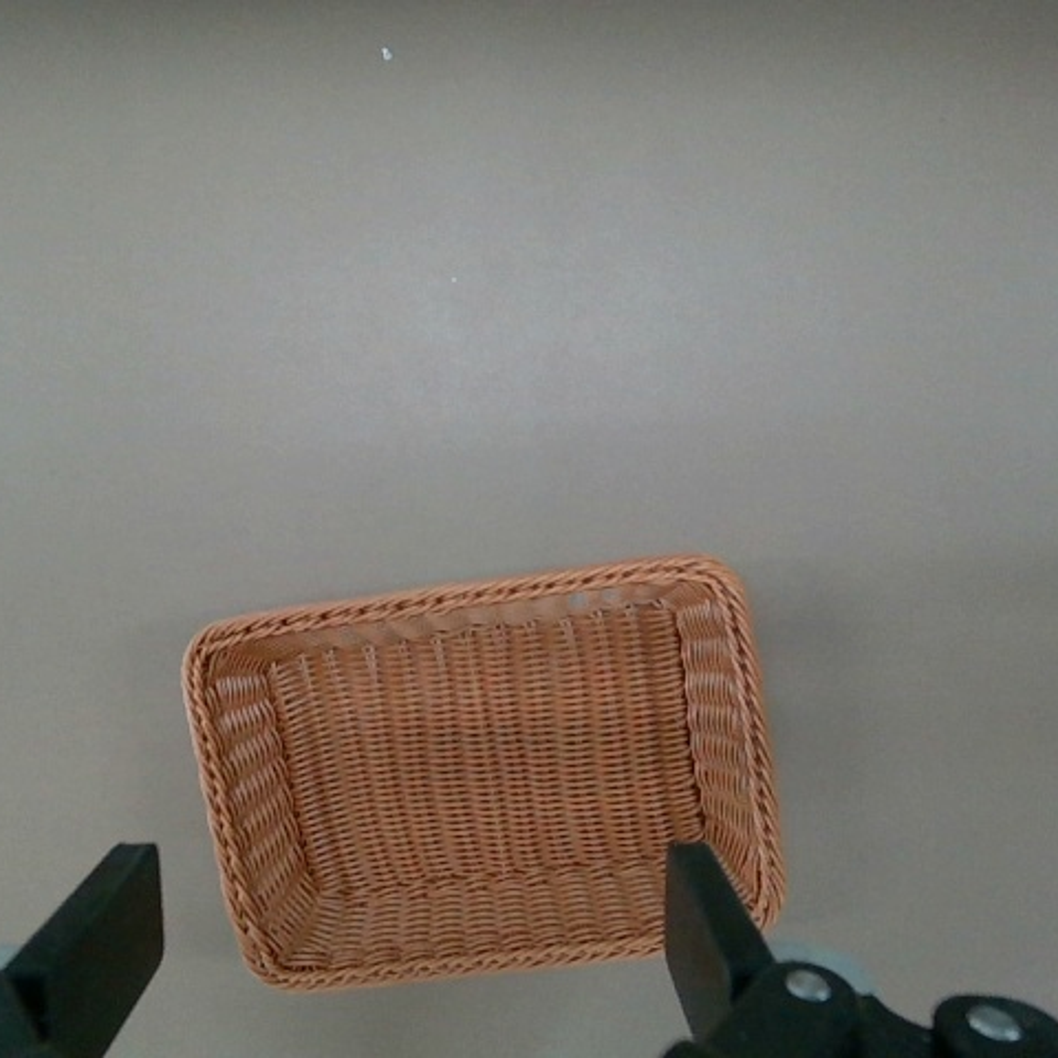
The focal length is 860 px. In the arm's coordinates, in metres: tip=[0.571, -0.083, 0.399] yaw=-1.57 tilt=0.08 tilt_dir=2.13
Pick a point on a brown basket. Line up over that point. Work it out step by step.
Brown basket: at (455, 772)
Spot straight below the gripper: (498, 551)
Error right in the picture ≈ -0.031 m
Error up in the picture ≈ -0.148 m
Picture right, in the arm's axes = (cos(yaw), sin(yaw)) = (cos(-1.57), sin(-1.57)) = (0.001, -1.000)
Picture up, in the arm's axes = (-sin(yaw), cos(yaw)) = (1.000, 0.001)
Move = error right × picture right + error up × picture up = -0.031 × (0.001, -1.000) + (-0.148) × (1.000, 0.001) = (-0.148, 0.031) m
Target = tip + move = (0.571, -0.083) + (-0.148, 0.031) = (0.423, -0.052) m
Length of the move = √((-0.148)² + 0.031²) = 0.151 m
Lined up before the move (within 0.02 m)? 0.151 ≥ 0.02, so no
